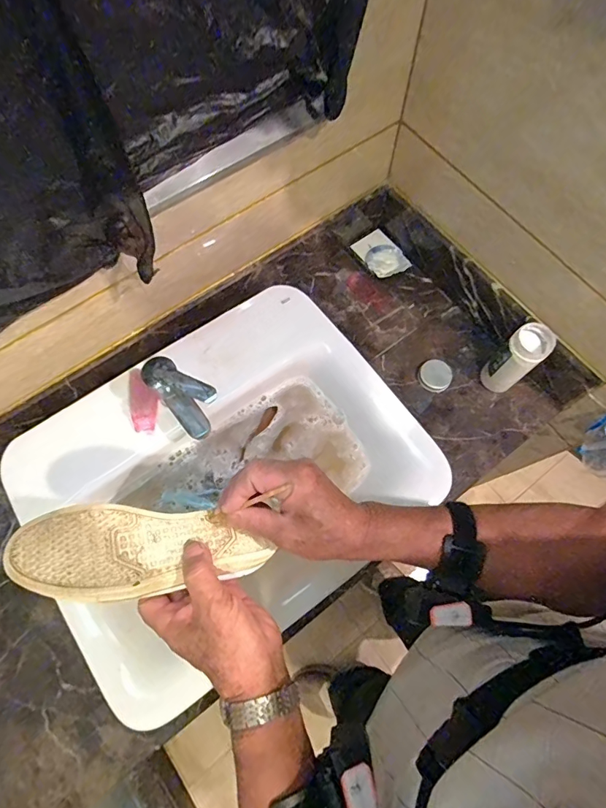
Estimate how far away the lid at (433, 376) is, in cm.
78.3
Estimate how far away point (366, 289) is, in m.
0.85
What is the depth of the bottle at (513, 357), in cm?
72.3
